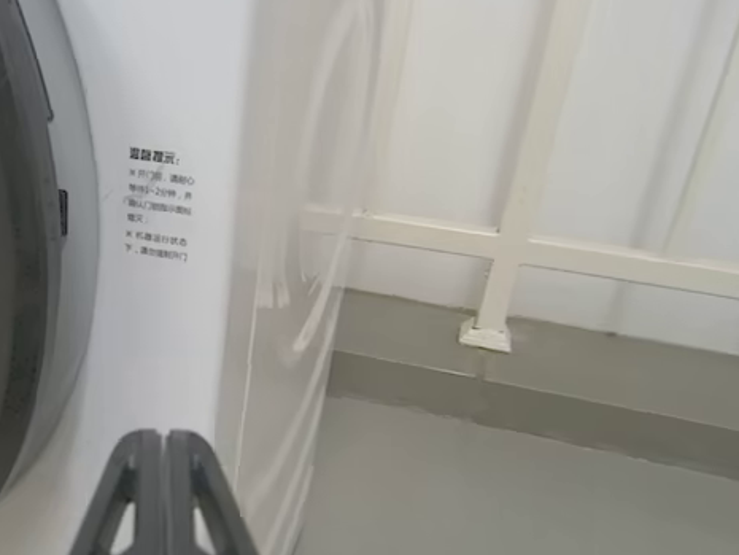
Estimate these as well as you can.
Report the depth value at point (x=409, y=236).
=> The camera is 1070 mm from point (x=409, y=236).
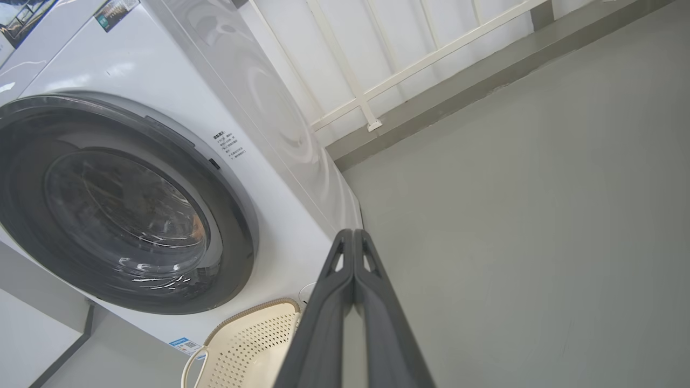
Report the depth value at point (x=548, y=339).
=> The camera is 389 mm from point (x=548, y=339).
